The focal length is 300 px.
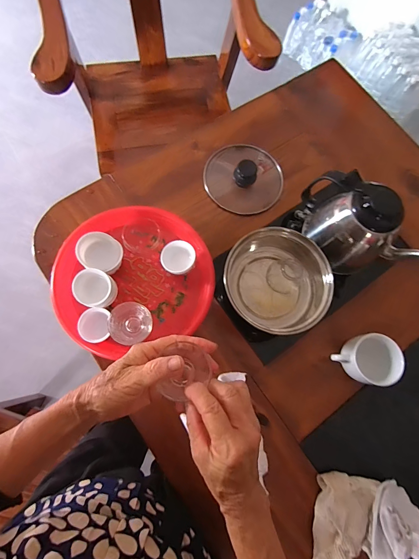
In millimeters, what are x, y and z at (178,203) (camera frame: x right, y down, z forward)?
(-58, -142, 562)

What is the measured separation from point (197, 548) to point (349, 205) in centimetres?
49.2

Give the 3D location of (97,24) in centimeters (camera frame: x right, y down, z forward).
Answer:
(-67.0, -152.3, 179.9)

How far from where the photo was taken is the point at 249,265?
510 mm

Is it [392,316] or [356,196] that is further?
[392,316]

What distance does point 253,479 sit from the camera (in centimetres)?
28.5

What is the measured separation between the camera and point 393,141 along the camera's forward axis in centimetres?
62.2

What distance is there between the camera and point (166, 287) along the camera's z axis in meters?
0.518

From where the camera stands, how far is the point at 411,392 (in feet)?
1.626

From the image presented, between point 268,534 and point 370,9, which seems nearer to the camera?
point 268,534

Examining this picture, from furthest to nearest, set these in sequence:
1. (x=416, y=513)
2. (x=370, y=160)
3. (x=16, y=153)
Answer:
(x=16, y=153) → (x=370, y=160) → (x=416, y=513)

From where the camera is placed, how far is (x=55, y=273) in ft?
1.591

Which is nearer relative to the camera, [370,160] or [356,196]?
[356,196]

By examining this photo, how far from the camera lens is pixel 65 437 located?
11.95 inches

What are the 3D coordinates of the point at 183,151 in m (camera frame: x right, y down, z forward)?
(-0.051, -0.252, 0.593)

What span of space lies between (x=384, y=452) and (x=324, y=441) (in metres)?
0.096

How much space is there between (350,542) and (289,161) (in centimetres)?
64.2

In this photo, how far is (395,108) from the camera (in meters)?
1.281

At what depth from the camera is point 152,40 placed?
0.993 metres

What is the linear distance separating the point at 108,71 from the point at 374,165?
0.939m

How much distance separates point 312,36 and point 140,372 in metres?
1.870

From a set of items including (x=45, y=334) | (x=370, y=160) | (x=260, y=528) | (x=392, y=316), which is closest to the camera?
(x=260, y=528)

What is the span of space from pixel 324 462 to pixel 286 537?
117 mm
